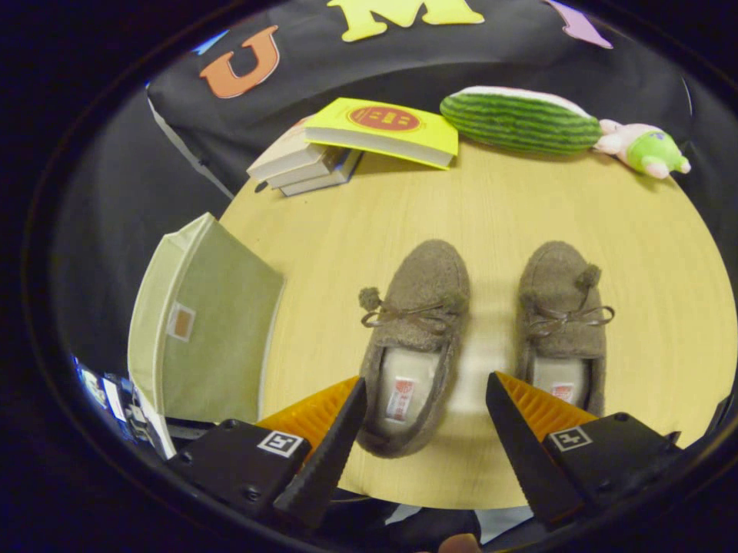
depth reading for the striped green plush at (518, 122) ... 0.261m
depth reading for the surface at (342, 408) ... 0.105m
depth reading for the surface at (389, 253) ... 0.320m
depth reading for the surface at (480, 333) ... 0.216m
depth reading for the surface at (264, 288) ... 0.335m
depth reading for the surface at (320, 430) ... 0.084m
